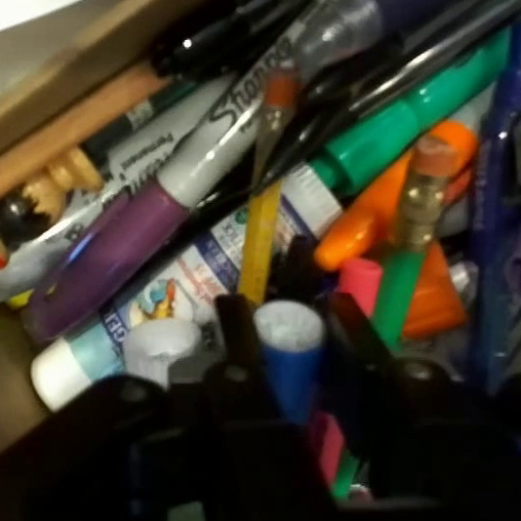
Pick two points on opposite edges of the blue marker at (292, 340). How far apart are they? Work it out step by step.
Actual span ≈ 2.7 cm
Edges: (283, 299), (311, 418)
Span in pixels = sqrt((311 - 283)^2 + (418 - 299)^2) = 122 px
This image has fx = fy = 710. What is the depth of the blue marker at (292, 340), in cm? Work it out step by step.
Depth = focal length * actual span / span in pixels = 710 * 2.7 / 122 = 15.7 cm
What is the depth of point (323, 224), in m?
0.180
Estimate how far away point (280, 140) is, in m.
0.158
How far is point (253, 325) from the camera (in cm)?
15.0
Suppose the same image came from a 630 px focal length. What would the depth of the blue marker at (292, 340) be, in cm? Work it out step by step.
Depth = focal length * actual span / span in pixels = 630 * 2.7 / 122 = 13.9 cm
